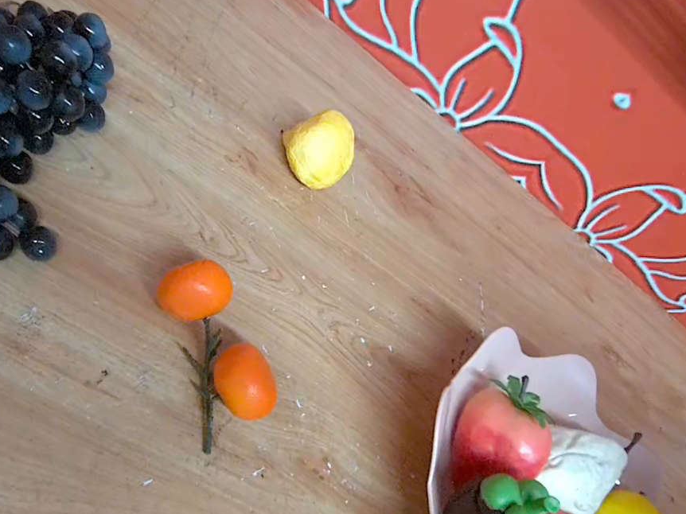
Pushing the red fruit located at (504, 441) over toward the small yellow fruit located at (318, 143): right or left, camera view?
left
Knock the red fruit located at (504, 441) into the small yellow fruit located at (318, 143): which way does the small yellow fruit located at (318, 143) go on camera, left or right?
left
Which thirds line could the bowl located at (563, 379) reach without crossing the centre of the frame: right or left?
right
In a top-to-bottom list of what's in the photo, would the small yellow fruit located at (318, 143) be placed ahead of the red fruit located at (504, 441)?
yes
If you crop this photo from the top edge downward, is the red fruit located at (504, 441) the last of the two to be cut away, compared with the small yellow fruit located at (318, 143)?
yes
